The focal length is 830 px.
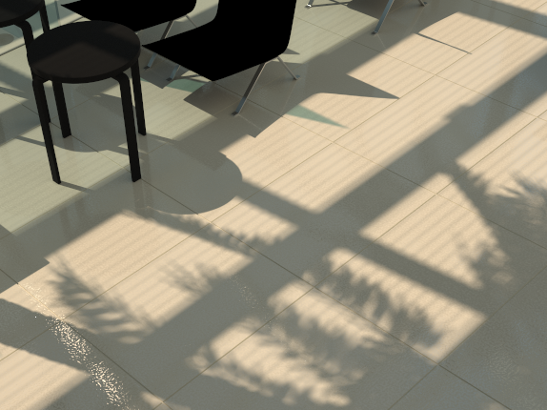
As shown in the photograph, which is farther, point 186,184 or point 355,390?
point 186,184

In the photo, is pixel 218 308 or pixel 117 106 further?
pixel 117 106

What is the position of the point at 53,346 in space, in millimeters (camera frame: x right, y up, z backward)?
(-1156, -734, -4254)

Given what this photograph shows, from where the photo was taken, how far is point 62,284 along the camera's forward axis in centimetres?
463

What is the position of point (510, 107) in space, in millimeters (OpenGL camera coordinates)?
(1603, 637, -6065)

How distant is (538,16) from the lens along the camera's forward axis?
7.08m

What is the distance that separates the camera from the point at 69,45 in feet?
16.9

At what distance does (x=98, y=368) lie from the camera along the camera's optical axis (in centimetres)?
414

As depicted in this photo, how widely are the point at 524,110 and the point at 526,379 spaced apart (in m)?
2.44

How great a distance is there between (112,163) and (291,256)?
1.47 metres

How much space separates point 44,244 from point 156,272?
738 mm

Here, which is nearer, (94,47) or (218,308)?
(218,308)

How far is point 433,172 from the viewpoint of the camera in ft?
18.0

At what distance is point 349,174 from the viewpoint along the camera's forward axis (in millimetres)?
5454

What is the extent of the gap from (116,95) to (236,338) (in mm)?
2563

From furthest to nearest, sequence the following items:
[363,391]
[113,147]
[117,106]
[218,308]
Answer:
[117,106] → [113,147] → [218,308] → [363,391]

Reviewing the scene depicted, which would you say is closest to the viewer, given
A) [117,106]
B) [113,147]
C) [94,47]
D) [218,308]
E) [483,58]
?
[218,308]

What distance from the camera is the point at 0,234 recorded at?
497 cm

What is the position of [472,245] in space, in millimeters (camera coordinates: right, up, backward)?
(1134, -244, -4927)

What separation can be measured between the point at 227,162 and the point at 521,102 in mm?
2113

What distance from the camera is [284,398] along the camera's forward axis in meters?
4.01

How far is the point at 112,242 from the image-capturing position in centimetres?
492

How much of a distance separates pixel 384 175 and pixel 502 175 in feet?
2.38
